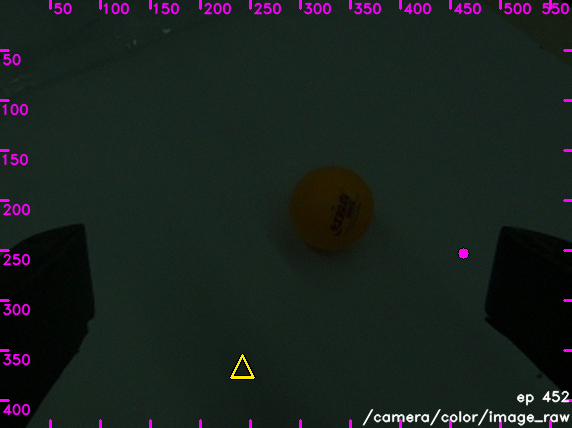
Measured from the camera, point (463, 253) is 21.9 centimetres away.
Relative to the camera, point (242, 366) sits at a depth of 17.8 centimetres.
